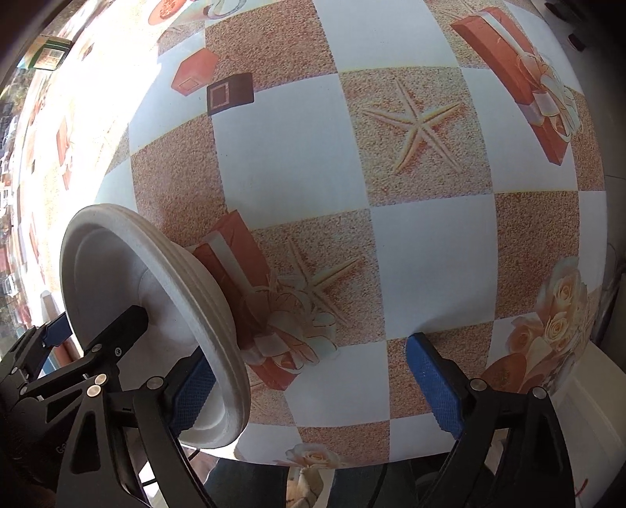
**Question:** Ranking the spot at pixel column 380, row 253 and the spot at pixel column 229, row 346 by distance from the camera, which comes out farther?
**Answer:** The spot at pixel column 380, row 253

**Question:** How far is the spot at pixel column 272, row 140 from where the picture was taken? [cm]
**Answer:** 10.0cm

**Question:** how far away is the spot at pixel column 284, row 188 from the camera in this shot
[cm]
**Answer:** 10.6cm

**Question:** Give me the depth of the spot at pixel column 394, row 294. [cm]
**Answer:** 11.2cm

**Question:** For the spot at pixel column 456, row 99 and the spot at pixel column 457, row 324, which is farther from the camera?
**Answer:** The spot at pixel column 457, row 324

